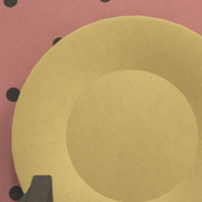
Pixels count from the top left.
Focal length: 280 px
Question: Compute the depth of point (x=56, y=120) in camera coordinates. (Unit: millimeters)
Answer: 229

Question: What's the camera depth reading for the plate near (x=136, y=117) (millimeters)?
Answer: 235

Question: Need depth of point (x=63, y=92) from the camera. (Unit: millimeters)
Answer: 230

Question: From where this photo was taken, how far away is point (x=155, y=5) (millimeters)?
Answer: 247

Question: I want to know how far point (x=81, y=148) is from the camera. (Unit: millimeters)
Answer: 232

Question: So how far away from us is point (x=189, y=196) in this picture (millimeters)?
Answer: 228

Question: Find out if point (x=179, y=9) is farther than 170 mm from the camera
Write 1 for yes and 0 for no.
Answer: 1

